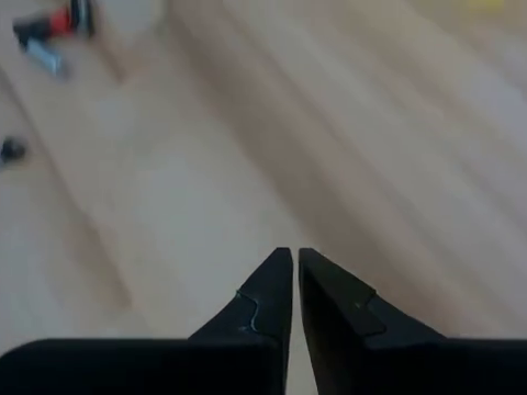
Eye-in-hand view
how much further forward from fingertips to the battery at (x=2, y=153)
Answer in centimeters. ~15 centimeters
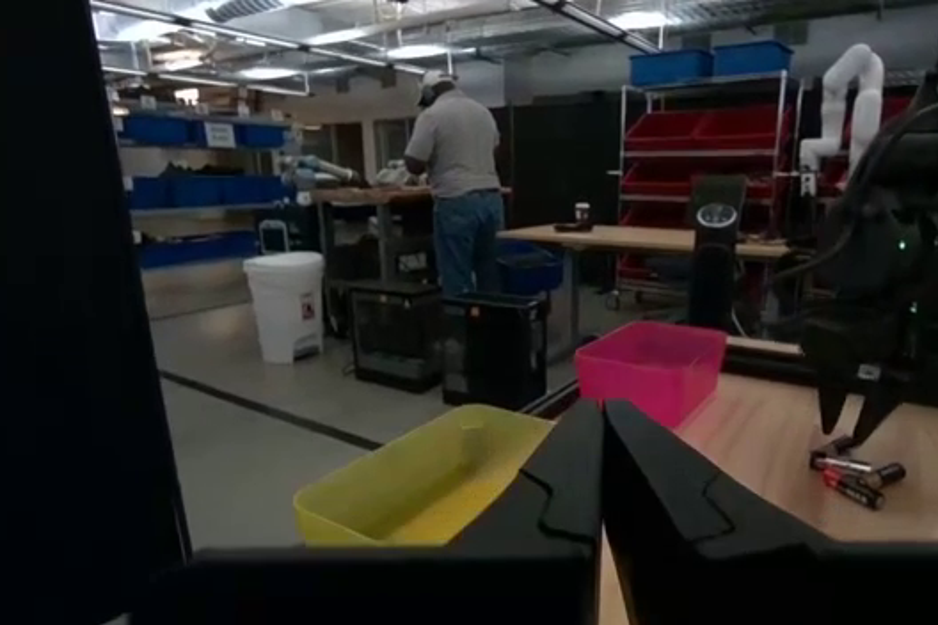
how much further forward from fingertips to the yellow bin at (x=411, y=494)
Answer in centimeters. ~26 centimeters
